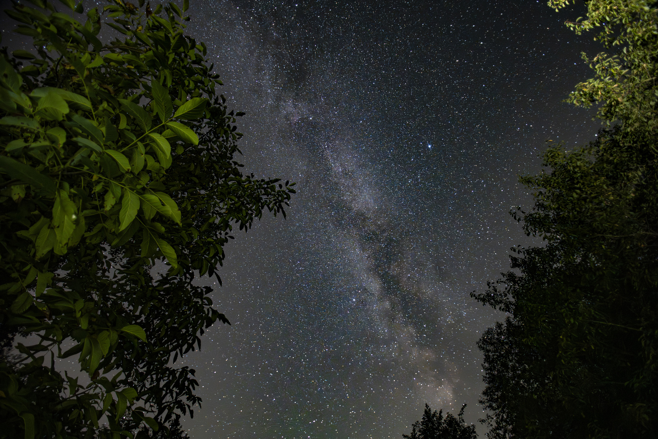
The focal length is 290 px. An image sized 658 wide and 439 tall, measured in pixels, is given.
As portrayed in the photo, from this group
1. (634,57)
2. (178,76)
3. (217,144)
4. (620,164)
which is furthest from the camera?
(620,164)

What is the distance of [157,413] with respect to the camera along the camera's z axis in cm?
180

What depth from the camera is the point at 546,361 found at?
6.66 metres

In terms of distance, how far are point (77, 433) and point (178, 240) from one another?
3.15 ft

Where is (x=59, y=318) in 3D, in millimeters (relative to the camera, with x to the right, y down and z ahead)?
(-830, 305, 894)

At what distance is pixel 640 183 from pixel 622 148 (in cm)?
66

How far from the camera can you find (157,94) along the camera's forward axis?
806mm

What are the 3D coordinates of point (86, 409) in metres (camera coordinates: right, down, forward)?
(-0.77, 0.60, 0.92)

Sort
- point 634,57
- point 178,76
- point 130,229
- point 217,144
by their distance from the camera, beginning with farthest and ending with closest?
point 634,57, point 217,144, point 178,76, point 130,229

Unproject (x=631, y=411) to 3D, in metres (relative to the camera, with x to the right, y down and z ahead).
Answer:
(4.18, 2.66, 4.00)

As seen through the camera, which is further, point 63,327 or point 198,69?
point 198,69

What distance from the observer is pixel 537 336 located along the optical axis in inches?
223

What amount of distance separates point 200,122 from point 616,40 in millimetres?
5251

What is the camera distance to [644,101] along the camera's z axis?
3.78m

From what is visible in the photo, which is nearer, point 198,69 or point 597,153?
point 198,69

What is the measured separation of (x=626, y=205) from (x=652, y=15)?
250 centimetres

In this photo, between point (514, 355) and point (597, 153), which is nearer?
point (597, 153)

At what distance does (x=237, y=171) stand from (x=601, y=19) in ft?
16.9

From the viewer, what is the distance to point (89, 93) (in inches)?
29.5

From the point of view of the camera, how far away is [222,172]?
257cm

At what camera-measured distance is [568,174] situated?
5.65 m

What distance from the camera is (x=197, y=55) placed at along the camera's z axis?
5.83 ft

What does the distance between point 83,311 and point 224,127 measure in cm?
214
